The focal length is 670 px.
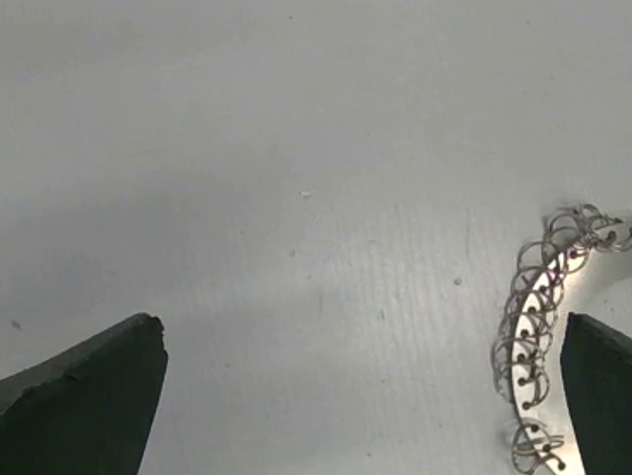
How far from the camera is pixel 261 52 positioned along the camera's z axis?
0.31 meters

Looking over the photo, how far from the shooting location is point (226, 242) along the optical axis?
30.3 centimetres

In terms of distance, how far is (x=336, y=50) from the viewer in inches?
12.40

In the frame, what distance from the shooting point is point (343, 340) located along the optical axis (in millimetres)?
305

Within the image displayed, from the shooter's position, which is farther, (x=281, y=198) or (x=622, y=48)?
(x=622, y=48)

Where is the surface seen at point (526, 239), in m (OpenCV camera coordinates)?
(0.102, 0.001, 0.318)

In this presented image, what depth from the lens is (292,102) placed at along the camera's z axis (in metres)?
0.31

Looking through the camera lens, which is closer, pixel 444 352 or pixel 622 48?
pixel 444 352

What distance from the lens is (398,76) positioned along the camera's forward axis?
0.32 meters

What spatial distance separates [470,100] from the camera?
1.050 ft

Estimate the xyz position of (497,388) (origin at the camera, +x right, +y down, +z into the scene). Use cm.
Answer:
(8.6, 7.1, 31.1)

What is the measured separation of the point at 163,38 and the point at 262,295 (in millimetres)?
123

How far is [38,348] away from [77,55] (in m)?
0.13

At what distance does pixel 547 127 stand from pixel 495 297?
88 mm

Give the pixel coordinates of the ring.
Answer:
(535, 324)

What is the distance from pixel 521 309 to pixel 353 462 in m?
0.11

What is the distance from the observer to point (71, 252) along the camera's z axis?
0.969 ft
